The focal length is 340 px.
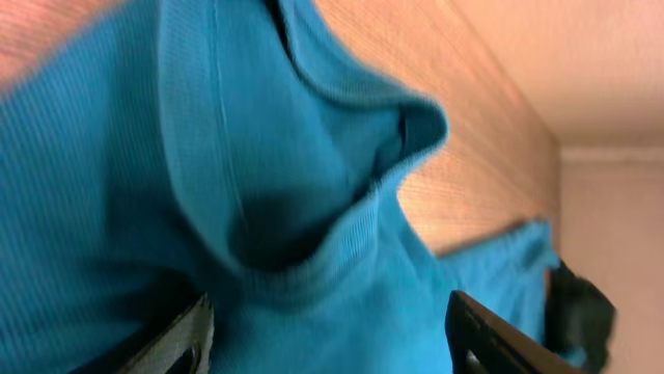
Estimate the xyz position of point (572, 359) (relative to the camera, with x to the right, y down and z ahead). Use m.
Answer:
(0.354, 0.253, 0.492)

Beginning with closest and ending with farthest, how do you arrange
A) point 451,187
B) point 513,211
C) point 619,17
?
1. point 451,187
2. point 619,17
3. point 513,211

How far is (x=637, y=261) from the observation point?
2.068ft

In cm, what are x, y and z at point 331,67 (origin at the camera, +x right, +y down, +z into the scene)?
(0.0, -4.6, 12.8)

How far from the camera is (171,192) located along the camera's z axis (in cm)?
8.6

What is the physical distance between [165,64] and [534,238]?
0.47 metres

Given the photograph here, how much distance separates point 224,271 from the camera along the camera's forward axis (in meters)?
0.10

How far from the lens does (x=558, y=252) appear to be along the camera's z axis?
67.1 cm

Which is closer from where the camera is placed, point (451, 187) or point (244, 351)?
point (244, 351)

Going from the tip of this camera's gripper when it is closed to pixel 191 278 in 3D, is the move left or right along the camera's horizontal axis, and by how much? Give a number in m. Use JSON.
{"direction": "left", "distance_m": 0.039}

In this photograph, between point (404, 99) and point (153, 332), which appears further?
point (404, 99)

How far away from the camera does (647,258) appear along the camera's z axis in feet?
2.04

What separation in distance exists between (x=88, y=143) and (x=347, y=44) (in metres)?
0.11

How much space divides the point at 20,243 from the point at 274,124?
7.0 centimetres

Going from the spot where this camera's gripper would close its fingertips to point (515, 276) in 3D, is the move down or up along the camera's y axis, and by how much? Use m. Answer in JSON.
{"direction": "down", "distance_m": 0.063}

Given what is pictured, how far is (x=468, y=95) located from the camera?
0.888 ft

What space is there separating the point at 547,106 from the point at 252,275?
1.678ft

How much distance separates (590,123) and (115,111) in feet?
2.14

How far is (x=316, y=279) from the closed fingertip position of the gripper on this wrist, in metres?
0.01

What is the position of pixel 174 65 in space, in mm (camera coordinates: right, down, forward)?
(-41, -32, 88)

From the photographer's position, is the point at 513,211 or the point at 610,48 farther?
the point at 513,211

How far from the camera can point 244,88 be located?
0.10 m

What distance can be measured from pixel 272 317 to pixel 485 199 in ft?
0.83

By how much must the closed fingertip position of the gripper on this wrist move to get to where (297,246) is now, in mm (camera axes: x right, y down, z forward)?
(-11, -14, 21)

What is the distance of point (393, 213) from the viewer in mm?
161

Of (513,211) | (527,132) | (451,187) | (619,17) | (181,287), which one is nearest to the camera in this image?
(181,287)

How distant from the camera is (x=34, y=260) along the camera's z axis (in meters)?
0.07
